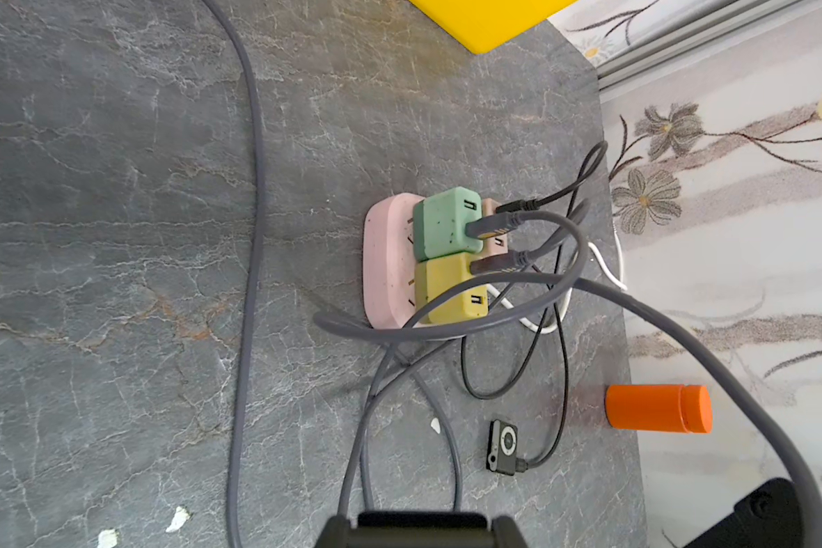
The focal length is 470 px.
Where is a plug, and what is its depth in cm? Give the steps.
Pixel: (449, 209)
Edge pixels: (445, 191), (449, 255)
Apparent size = √((449 - 445)² + (255 - 191)²) = 64 px
Physical size ≈ 4.1 cm
Depth = focal length × physical size / apparent size = 470 × 4.1 / 64 = 30.1 cm
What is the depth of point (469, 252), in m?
0.310
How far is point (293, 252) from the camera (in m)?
0.298
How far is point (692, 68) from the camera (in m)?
0.742
